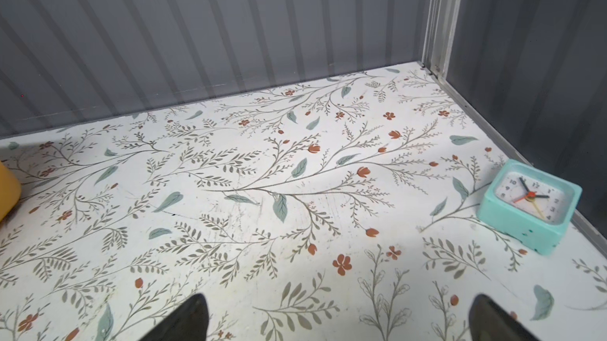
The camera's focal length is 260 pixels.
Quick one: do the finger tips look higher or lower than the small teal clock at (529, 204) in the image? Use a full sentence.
In the image, the finger tips appear lower than the small teal clock at (529, 204).
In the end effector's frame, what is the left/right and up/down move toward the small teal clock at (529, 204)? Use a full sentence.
The alignment correction needed for the small teal clock at (529, 204) in gripper coordinates is 161mm to the right and 46mm down.
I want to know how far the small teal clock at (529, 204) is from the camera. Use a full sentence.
The distance between the lens and the small teal clock at (529, 204) is 228mm.
